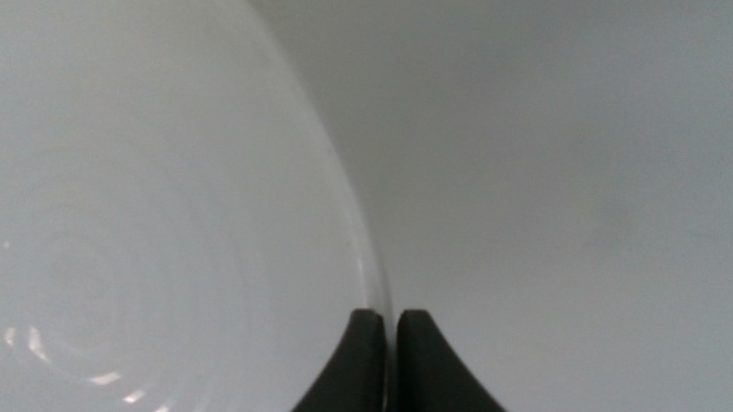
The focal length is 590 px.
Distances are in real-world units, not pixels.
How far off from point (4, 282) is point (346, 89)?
0.116 m

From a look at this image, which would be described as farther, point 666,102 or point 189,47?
point 666,102

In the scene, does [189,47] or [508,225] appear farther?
[508,225]

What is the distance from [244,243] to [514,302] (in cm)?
8.3

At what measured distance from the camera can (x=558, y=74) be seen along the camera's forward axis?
0.573 feet

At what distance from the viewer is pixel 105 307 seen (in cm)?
16.9

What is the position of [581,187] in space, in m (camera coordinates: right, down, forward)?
(0.064, -0.005, 0.178)

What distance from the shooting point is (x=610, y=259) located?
18.0 centimetres

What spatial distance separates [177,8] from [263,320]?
0.085 meters

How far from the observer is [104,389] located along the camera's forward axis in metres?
0.170

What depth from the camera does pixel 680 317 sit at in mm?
180

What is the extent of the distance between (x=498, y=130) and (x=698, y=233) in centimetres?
6.5

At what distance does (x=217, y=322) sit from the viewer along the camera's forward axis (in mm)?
163

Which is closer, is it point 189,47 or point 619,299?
point 189,47

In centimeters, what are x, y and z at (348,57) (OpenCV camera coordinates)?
(-0.5, -4.5, 17.9)

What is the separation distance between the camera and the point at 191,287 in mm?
163

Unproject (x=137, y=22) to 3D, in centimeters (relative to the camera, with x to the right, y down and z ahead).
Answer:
(-6.0, -4.8, 15.1)

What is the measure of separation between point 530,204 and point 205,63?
0.102m

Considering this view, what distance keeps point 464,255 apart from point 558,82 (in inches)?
2.29

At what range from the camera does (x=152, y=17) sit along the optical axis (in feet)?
0.492

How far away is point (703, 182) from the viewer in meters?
0.174
